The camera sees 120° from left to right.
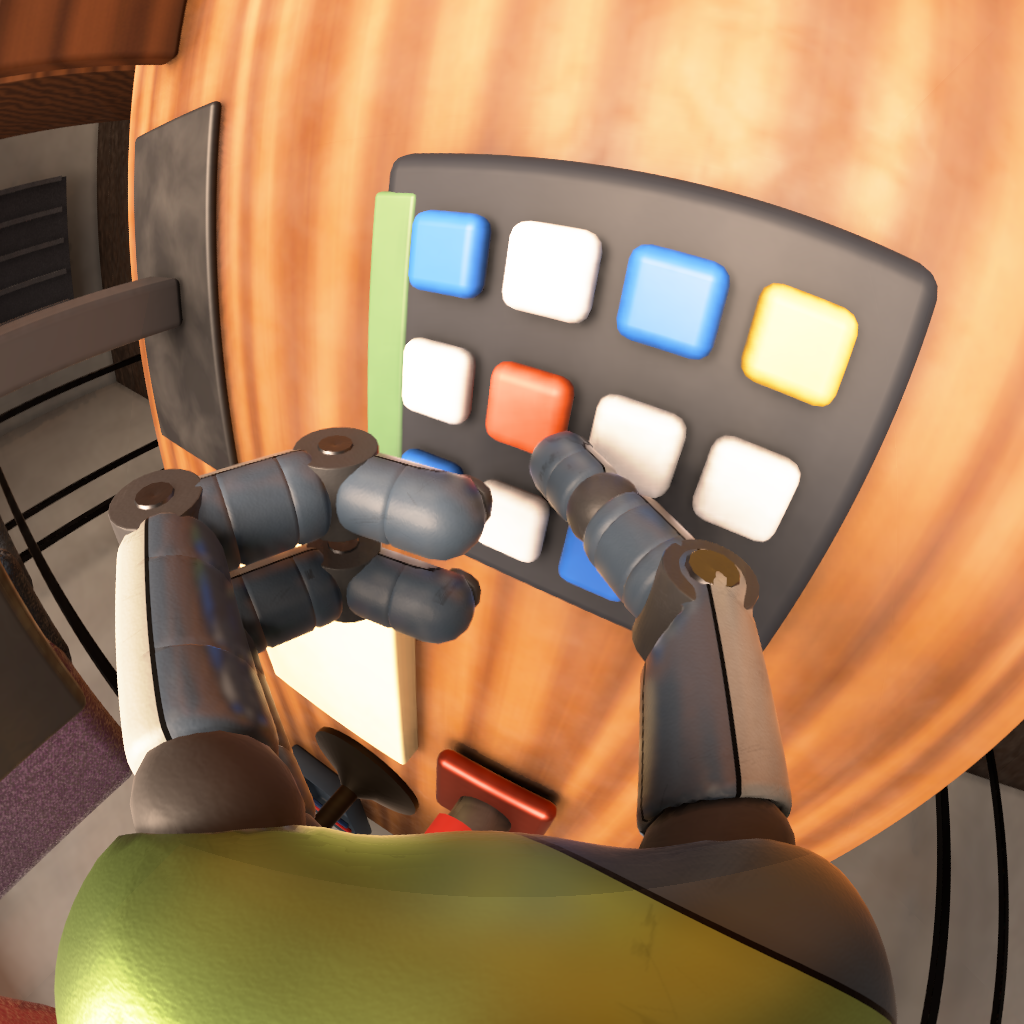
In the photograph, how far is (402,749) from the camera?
355 millimetres

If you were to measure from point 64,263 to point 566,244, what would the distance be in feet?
9.21

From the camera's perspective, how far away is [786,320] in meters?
0.10

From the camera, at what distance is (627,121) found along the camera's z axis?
0.12 m

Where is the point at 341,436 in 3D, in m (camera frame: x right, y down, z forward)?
(-0.032, -0.014, 0.087)

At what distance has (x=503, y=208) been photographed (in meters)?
0.13

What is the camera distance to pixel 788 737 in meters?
0.20

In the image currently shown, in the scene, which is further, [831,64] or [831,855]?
[831,855]

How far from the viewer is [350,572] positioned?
93mm

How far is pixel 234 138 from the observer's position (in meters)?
0.18

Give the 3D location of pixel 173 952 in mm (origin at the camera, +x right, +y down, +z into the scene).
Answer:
(-23, 30, 18)

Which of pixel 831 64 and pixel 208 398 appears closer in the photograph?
pixel 831 64

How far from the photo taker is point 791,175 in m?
0.10

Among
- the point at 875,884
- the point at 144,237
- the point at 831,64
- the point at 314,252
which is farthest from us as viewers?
the point at 875,884

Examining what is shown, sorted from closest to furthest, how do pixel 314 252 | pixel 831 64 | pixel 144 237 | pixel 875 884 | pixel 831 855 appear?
pixel 831 64 < pixel 314 252 < pixel 831 855 < pixel 144 237 < pixel 875 884

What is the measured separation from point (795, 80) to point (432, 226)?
0.12m

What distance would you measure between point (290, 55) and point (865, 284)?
10.36 inches

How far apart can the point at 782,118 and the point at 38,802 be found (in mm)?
834

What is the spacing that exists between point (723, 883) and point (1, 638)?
1.314 feet

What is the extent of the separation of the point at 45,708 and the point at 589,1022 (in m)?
0.44

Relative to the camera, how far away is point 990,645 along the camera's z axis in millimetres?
128

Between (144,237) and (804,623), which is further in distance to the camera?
(144,237)

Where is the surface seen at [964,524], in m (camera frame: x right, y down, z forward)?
(0.159, 0.004, 0.121)
